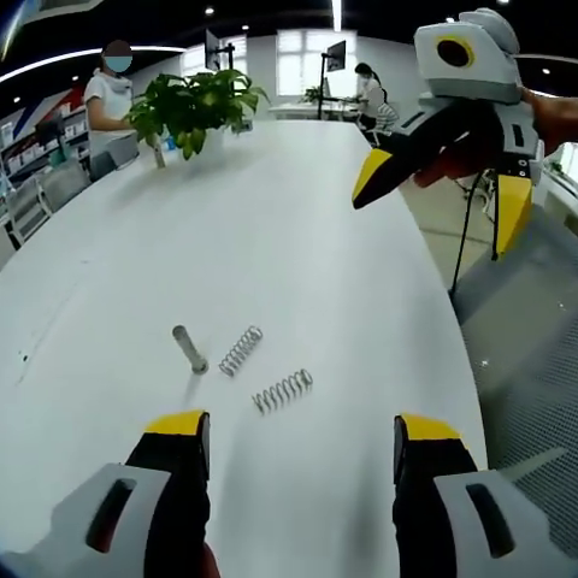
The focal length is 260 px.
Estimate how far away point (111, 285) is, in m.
0.29
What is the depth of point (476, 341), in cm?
25.9
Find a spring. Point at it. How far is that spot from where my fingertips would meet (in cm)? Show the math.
Where the fingertips would meet: pixel (313, 420), depth ≈ 11.6 cm
Spring: pixel (239, 352), depth ≈ 22.8 cm
Ahead = object depth − fingertip depth = 22.8 − 11.6 = 11.2 cm
Right of the fingertips ≈ -6.6 cm
Down from the fingertips ≈ -1.1 cm
Total distance = √(ahead² + right² + down²) = √(11.2² + (-6.6)² + (-1.1)²) = 13.0 cm
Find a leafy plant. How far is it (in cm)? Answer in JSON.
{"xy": [190, 105], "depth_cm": 43.5}
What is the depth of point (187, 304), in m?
0.27
